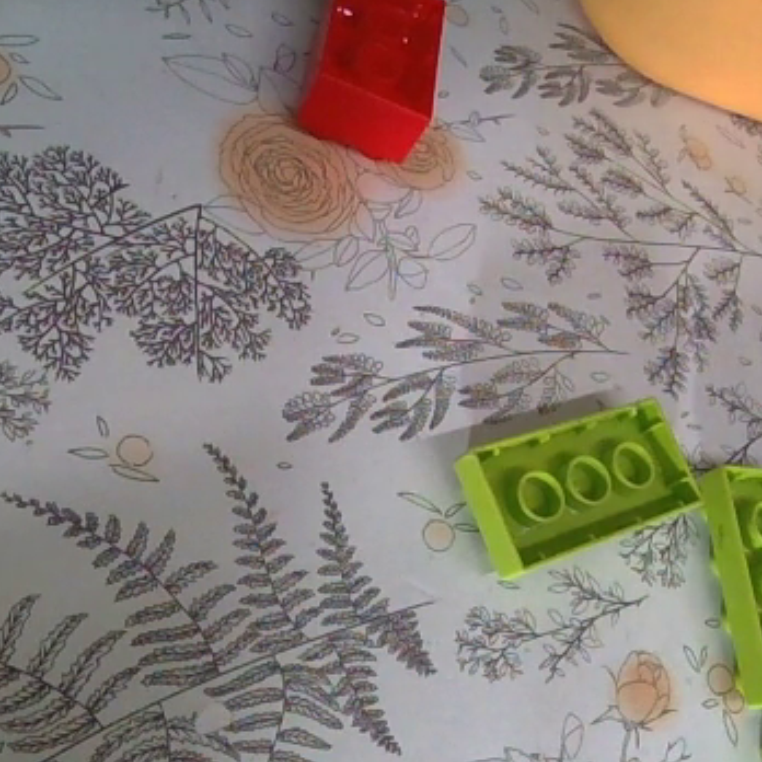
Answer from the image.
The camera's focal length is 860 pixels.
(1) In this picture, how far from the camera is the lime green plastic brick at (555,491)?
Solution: 21.0 cm
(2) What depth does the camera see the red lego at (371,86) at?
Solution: 21.9 cm
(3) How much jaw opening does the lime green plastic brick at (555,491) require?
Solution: 3.2 cm
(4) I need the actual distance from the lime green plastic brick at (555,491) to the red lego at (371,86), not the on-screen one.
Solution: 11.3 cm
